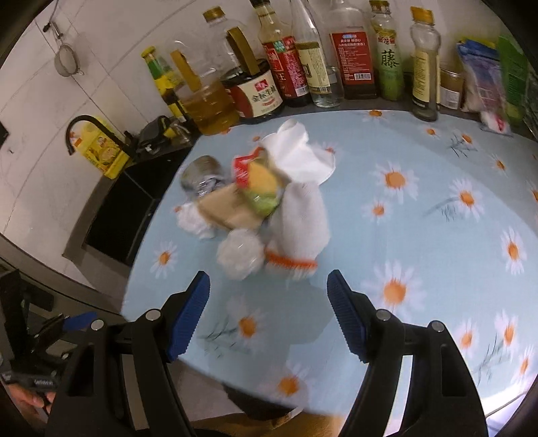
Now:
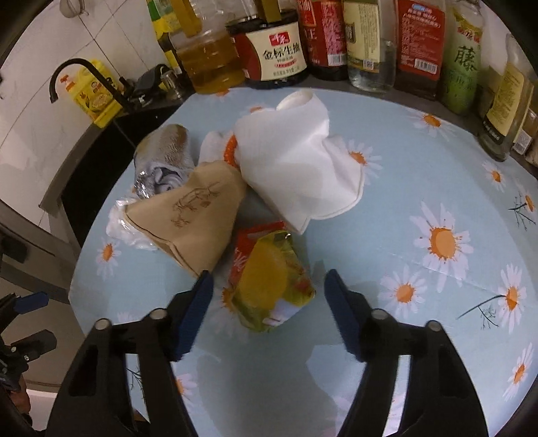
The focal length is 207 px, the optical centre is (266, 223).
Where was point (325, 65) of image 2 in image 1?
[295, 97]
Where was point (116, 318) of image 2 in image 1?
hidden
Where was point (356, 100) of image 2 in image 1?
[321, 115]
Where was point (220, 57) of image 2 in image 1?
[219, 105]
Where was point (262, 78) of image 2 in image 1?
[254, 115]
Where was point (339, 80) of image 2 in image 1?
[306, 104]
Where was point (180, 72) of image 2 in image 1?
[184, 120]
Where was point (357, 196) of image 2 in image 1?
[333, 168]
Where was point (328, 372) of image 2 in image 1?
[350, 267]
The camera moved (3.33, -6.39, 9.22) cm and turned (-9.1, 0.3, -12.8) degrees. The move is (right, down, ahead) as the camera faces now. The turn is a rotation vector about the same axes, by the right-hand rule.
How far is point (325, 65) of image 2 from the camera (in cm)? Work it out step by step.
Match in image 1: (295, 97)
Lens distortion: too large to triangulate
Estimated depth ~ 21.0 cm
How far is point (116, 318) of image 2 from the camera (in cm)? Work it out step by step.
Match in image 1: hidden, so can't triangulate
Estimated depth ~ 15.6 cm
